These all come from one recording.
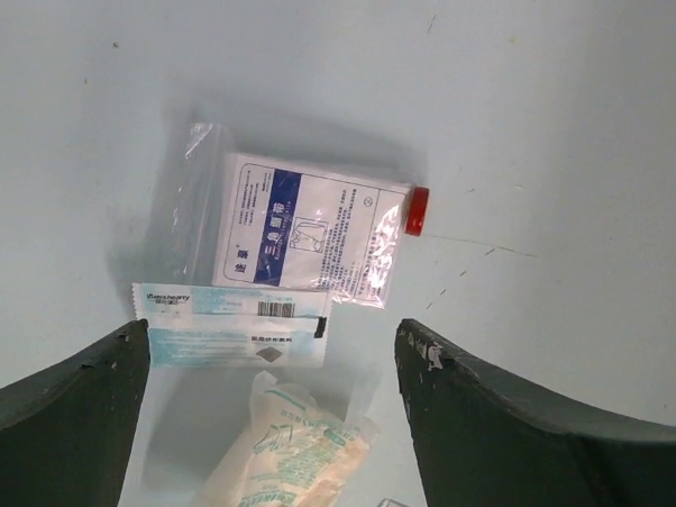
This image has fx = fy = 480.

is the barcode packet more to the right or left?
left
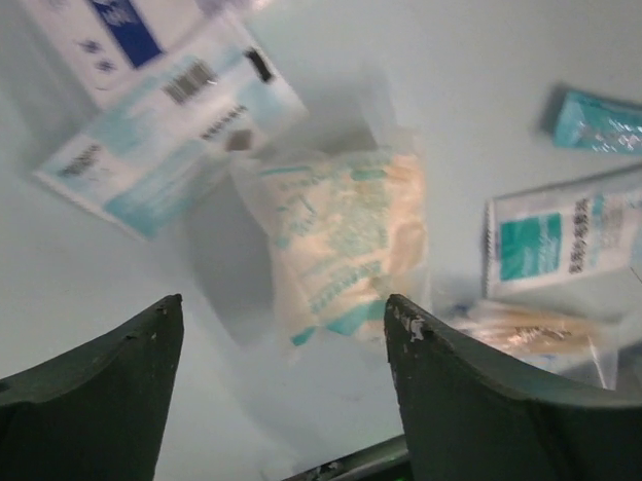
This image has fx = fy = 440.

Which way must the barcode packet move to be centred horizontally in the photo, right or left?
right
